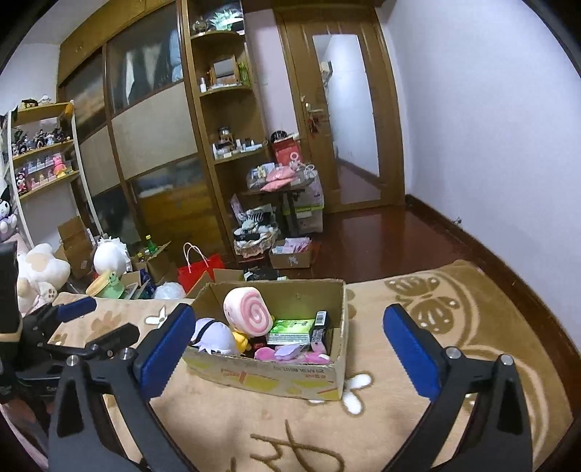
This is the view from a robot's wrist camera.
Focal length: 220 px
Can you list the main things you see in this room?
Open box of toys, patterned blanket, wardrobe, mirrored door, shelves, red bag, cardboard boxes
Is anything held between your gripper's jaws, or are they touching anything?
No, your jaws are open and not holding anything.
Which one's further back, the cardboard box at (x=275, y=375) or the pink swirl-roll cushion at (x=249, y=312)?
pink swirl-roll cushion
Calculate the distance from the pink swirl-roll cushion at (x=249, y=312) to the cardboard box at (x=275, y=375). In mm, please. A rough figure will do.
111
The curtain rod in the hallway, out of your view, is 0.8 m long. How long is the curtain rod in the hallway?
0.8 m
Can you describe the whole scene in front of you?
You are looking into a room with a tall wardrobe, open shelves and a wooden door with a mirror. An open box of soft toys and small packages sits in front of you on a beige and brown patterned blanket. Behind it are a red bag, cardboard boxes and other clutter on a dark, shiny floor.
